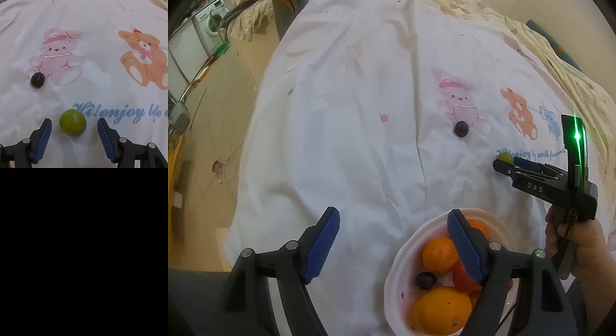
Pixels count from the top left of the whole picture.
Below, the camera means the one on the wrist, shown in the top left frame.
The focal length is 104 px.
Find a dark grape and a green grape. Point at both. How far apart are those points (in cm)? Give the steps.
Dark grape: at (37, 79), depth ≈ 15.9 cm
Green grape: at (72, 124), depth ≈ 11.1 cm
Gap in the image plane ≈ 8.2 cm
Depth gap = 15.9 − 11.1 = 4.8 cm
Total distance = √(gap in the image plane² + depth gap²) = √(8.2² + 4.8²) = 9.5 cm
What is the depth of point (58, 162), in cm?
10.8
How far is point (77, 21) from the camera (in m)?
0.209
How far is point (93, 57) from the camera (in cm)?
16.0
